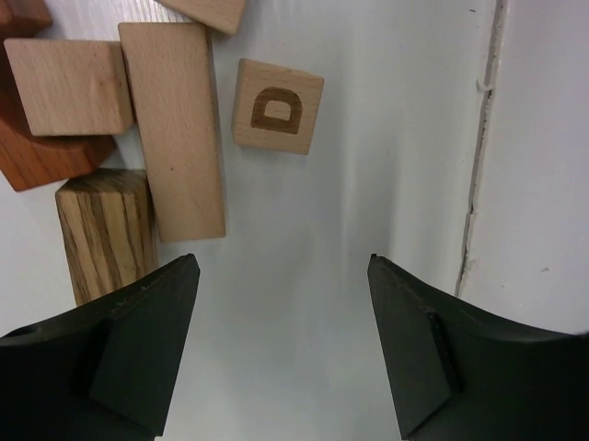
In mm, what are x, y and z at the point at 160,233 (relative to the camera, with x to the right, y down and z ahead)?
(-61, 6, 160)

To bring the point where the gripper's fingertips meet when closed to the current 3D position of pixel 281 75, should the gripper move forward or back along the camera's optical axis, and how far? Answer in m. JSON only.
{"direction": "back", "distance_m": 0.022}

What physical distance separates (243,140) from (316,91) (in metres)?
0.032

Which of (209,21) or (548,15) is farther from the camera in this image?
(548,15)

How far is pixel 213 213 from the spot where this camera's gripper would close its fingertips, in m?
0.040

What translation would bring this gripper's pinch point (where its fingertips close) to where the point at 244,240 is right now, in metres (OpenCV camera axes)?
(-0.021, -0.009, 0.037)

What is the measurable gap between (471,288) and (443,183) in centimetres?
7.7

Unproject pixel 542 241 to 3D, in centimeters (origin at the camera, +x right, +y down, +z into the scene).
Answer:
(15.0, 1.2, 21.9)

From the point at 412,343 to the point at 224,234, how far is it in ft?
0.328

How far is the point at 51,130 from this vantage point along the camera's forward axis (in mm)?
121

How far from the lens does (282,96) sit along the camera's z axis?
0.131 meters

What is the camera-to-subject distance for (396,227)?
20.0 centimetres

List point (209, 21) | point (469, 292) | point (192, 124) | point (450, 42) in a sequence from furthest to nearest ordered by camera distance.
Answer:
point (469, 292) > point (450, 42) > point (192, 124) > point (209, 21)

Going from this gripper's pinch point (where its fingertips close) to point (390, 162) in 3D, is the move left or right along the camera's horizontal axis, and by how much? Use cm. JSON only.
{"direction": "right", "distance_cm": 5.4}

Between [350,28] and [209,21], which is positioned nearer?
[209,21]

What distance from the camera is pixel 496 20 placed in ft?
0.524

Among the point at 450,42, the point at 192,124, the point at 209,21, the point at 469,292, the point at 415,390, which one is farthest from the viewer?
the point at 469,292

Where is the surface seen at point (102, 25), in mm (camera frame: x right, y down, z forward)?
(-74, -74, 135)

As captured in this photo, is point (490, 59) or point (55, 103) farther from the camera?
point (490, 59)

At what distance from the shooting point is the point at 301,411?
25.6cm

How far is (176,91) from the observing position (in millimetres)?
134

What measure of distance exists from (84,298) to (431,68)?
7.25 inches

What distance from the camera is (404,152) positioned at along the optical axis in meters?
0.181

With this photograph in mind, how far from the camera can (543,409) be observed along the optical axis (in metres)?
0.051

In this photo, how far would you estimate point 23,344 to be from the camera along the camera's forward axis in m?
0.060

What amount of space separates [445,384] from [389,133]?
12.7cm

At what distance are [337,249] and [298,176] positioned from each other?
0.049 meters
